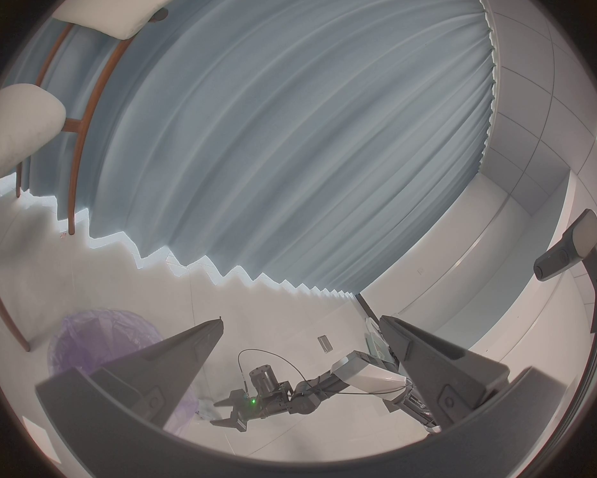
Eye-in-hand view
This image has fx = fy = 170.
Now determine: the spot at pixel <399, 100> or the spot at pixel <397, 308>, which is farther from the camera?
the spot at pixel <397, 308>
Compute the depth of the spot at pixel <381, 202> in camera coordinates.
around 965 mm
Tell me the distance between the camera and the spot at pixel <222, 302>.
around 668 mm
